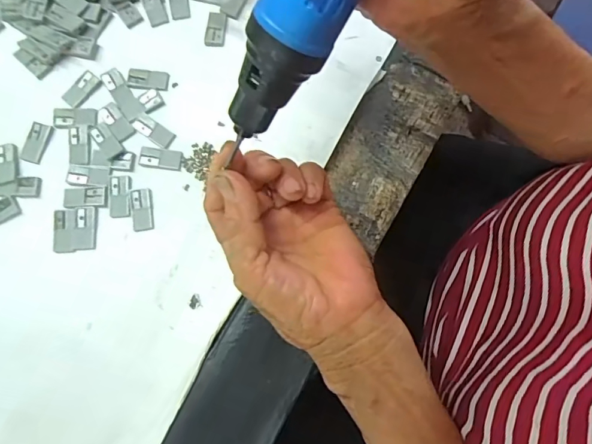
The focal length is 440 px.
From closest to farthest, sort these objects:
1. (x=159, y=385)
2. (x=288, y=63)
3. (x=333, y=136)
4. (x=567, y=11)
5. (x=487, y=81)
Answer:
(x=288, y=63)
(x=487, y=81)
(x=159, y=385)
(x=333, y=136)
(x=567, y=11)

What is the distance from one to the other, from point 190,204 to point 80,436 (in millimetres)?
154

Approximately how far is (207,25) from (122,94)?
8.0cm

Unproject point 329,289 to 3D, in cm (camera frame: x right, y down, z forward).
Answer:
(1.7, 3.4, 22.1)

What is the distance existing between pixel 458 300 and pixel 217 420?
18.3cm

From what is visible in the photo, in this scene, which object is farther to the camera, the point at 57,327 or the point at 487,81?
the point at 57,327

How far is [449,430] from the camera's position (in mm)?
223

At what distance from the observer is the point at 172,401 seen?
0.258 meters

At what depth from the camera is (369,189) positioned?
11.82 inches

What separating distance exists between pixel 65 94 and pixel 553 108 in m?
0.310

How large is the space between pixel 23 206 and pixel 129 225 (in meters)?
0.073

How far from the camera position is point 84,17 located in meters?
0.320

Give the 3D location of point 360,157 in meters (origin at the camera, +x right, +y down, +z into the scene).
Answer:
(0.044, -0.045, 0.305)

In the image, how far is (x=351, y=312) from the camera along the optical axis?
21.5 centimetres

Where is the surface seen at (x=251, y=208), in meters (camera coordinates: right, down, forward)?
(-0.022, -0.007, 0.216)

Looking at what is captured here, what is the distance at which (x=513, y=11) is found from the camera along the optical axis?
0.588 ft

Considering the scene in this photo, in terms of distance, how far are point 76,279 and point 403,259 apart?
59.2cm

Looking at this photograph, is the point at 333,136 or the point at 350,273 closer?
the point at 350,273

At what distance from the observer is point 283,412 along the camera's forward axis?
0.254 m

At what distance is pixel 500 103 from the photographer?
0.756 ft

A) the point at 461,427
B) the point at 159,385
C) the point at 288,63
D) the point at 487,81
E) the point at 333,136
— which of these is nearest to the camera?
the point at 288,63

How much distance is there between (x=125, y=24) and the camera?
32.7 centimetres

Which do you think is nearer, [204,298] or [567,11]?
[204,298]
